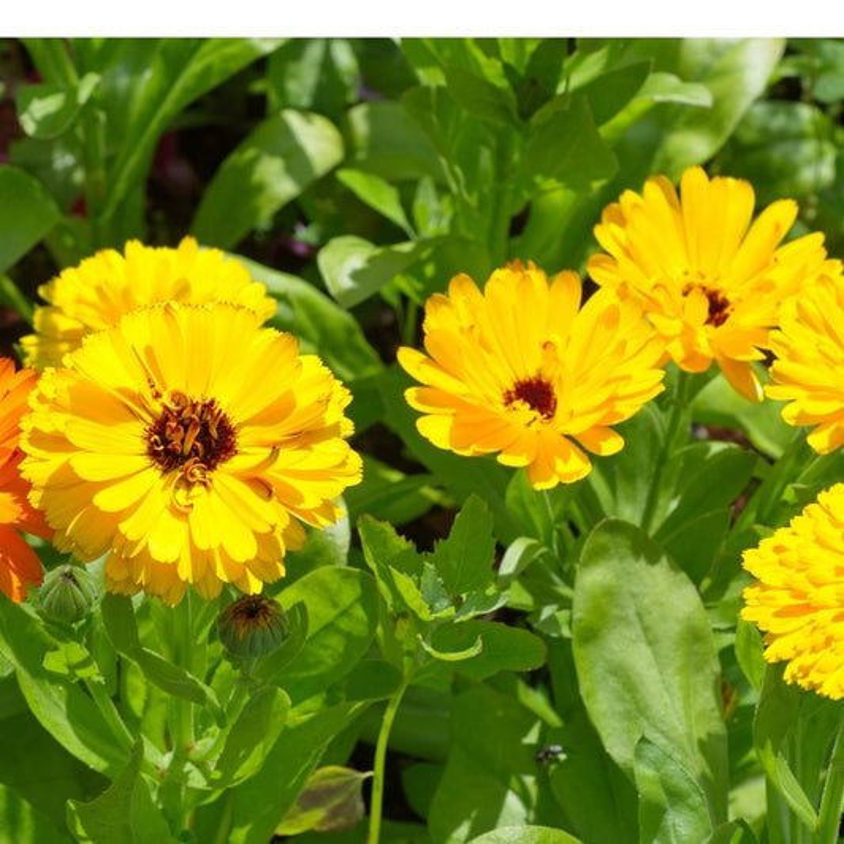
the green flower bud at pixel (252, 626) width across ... 1.2 cm
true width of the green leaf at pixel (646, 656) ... 3.1 cm
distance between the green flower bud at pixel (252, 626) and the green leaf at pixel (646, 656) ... 12.2 cm
